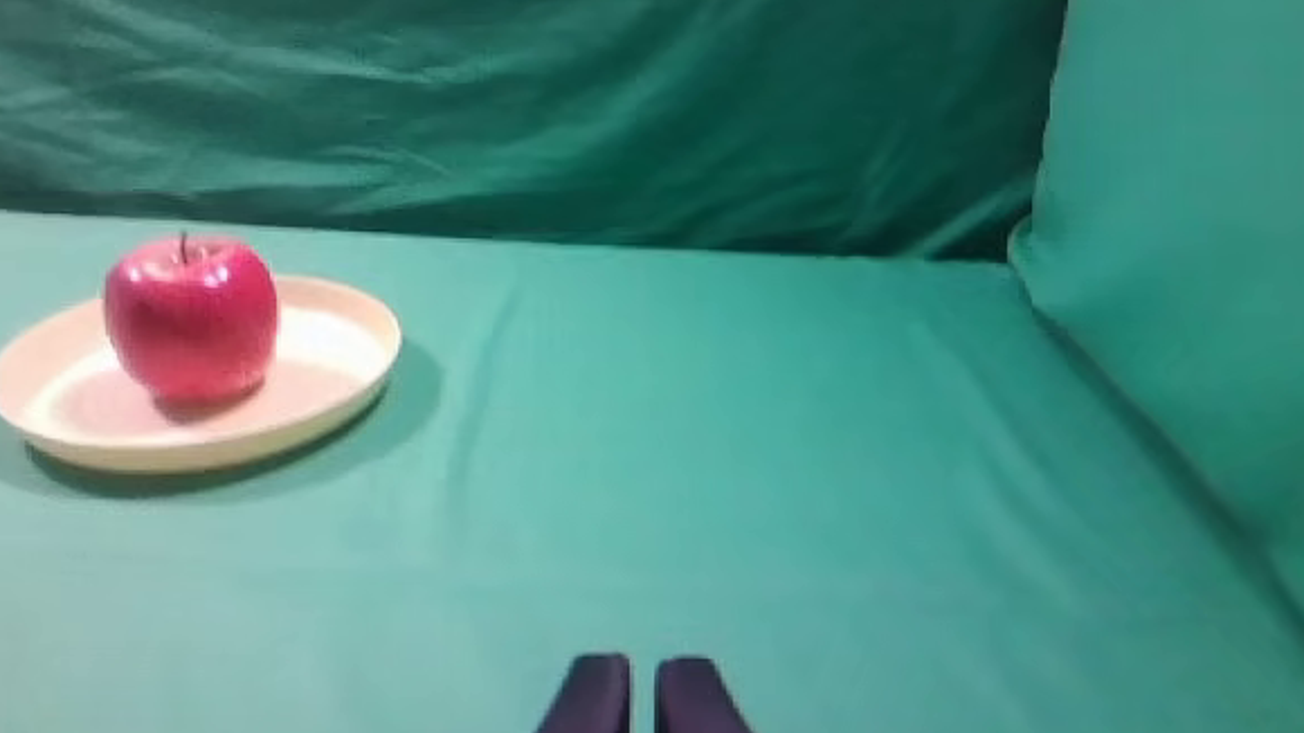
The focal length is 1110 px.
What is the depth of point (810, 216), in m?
0.745
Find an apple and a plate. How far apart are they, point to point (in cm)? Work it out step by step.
Apple: at (189, 302), depth ≈ 49.6 cm
Plate: at (59, 385), depth ≈ 54.3 cm
Gap across the image ≈ 8.9 cm
Depth gap = 54.3 - 49.6 = 4.7 cm
Total distance = sqrt(gap across the image^2 + depth gap^2) = sqrt(8.9^2 + 4.7^2) = 10.1 cm
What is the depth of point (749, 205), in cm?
74.5
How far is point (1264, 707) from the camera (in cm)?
36.9
